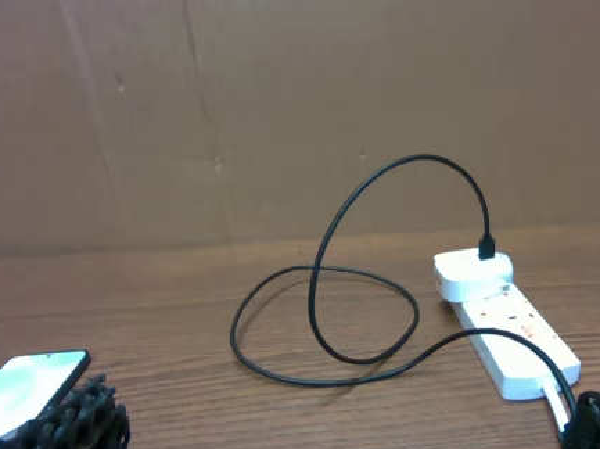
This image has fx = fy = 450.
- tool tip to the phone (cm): 40.4
